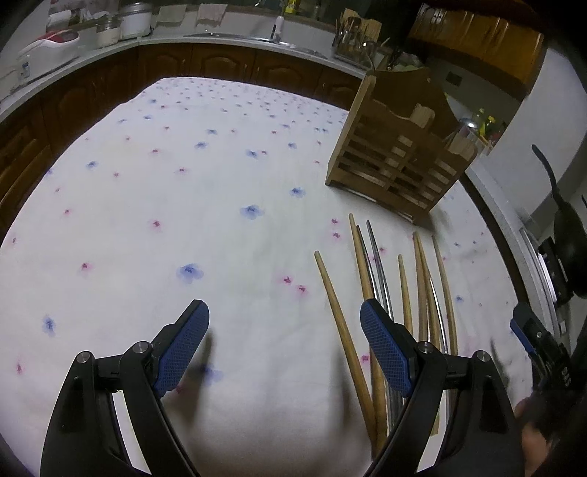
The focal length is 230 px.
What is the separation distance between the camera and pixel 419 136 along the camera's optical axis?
7.08 inches

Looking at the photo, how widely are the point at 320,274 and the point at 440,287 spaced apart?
0.509ft

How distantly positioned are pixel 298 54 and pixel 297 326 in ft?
3.939

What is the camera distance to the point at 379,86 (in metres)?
0.196

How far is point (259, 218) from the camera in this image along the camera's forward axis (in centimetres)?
19.9

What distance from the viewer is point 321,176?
0.263 m

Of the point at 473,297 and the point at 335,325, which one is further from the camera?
the point at 473,297

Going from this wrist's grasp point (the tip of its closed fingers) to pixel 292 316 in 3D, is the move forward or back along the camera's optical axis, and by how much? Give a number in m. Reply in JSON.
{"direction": "forward", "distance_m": 0.024}

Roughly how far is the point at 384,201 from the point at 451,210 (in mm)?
197

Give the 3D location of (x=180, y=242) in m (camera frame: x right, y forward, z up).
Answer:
(-0.079, 0.163, -0.001)

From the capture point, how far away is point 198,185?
202 millimetres

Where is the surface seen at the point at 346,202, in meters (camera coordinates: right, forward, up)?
(0.072, 0.246, 0.044)

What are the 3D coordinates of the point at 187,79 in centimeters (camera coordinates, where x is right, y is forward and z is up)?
(-21.9, 38.6, 37.1)

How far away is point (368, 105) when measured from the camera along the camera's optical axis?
17.5cm

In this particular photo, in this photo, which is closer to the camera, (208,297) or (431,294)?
(208,297)

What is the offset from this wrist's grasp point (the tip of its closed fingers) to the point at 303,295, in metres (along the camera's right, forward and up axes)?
(0.016, 0.036, -0.006)

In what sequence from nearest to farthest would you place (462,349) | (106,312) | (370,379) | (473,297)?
1. (106,312)
2. (370,379)
3. (462,349)
4. (473,297)

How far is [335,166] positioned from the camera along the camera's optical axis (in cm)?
23.7

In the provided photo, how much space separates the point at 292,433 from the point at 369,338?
0.265 ft

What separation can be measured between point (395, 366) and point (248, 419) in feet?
0.310

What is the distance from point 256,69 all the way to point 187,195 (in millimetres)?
1105

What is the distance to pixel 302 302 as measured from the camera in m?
0.163

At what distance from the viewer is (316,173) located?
264mm

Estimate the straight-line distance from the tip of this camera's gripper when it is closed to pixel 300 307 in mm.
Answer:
35

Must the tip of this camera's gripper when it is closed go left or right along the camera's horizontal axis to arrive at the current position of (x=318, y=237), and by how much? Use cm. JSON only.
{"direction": "right", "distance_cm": 3.2}

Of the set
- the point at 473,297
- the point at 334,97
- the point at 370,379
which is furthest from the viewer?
the point at 334,97
